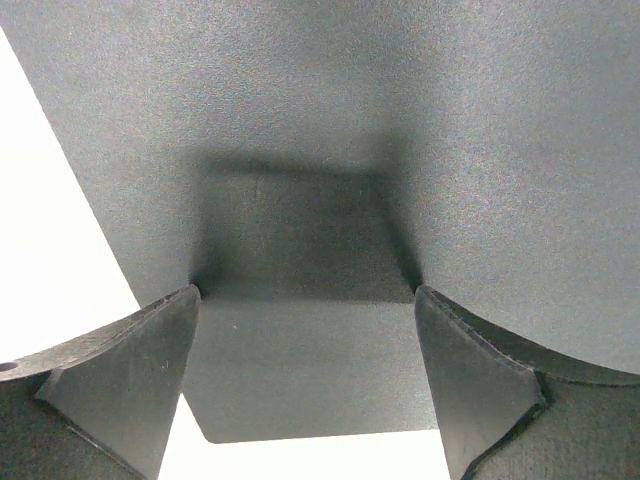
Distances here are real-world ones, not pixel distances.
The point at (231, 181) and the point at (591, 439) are 11.1 cm apart.
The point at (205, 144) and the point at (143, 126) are 1.9 cm apart.
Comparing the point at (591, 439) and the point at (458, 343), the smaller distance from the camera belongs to the point at (591, 439).
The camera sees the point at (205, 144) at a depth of 12.1 cm.
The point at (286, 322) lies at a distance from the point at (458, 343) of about 8.0 cm.
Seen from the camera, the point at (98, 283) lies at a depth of 15.2 cm.
